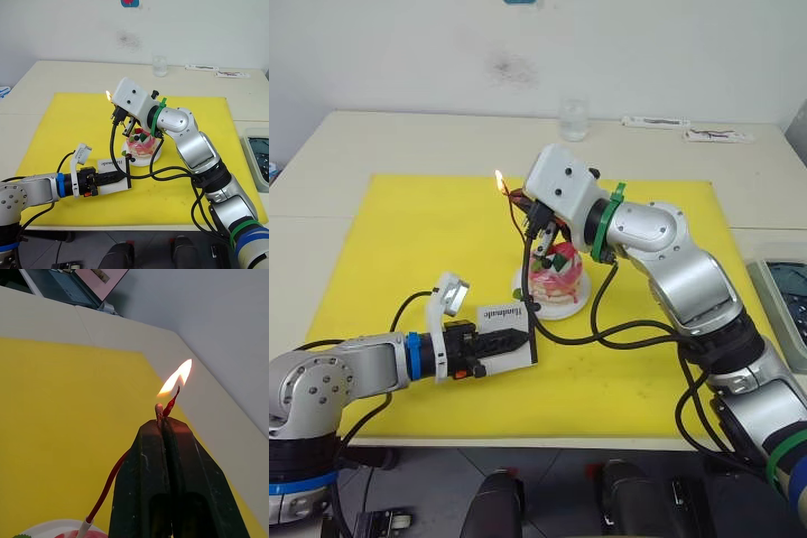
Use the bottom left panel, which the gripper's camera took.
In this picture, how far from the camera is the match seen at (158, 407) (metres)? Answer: 0.110 metres
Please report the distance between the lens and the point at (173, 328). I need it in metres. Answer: 0.837 metres
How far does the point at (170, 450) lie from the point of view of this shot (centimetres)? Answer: 7.4 centimetres
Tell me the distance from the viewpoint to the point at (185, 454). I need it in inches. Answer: 2.7 inches
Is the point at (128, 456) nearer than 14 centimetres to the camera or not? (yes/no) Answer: Yes
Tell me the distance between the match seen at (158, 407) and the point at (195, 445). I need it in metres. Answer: 0.040 metres
